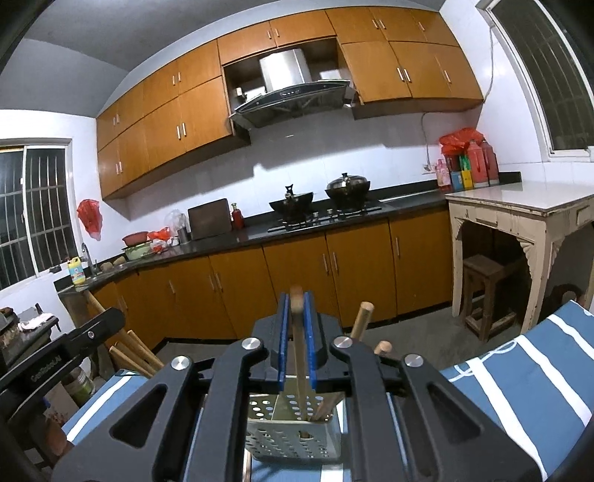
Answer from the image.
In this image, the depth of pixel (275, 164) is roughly 1.79m.
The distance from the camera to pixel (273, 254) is 1.35m.
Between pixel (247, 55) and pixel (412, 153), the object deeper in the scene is pixel (412, 153).
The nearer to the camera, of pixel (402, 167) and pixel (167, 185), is pixel (402, 167).
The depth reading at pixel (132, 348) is 0.14m.
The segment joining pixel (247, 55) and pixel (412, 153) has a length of 1.53m.
